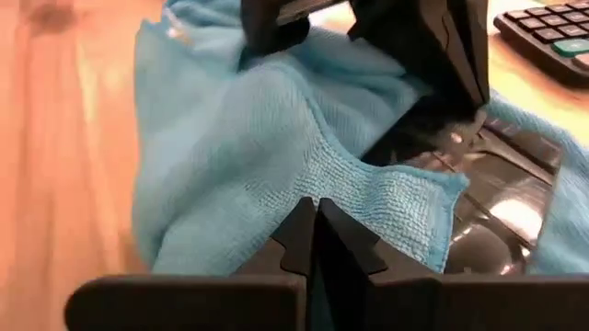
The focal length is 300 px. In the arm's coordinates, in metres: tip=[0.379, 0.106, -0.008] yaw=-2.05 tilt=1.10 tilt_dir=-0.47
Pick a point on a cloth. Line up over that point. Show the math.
Cloth: at (377, 207)
Going straight down, the gripper lands at: (321, 219)
Error right in the image ≈ 0.020 m
Error up in the image ≈ 0.003 m
Image right, in the arm's axes = (cos(yaw), sin(yaw)) = (cos(-2.05), sin(-2.05)) = (-0.461, -0.887)
Image up, in the arm's axes = (-sin(yaw), cos(yaw)) = (0.887, -0.461)
Move = error right × image right + error up × image up = 0.020 × (-0.461, -0.887) + 0.003 × (0.887, -0.461) = (-0.007, -0.019) m
Goal = tip + move = (0.379, 0.106) + (-0.007, -0.019) = (0.372, 0.087) m
Distance to move = √((-0.007)² + (-0.019)²) = 0.02025 m
Already lined up (within 0.02 m)? 0.02025 ≥ 0.02, so no
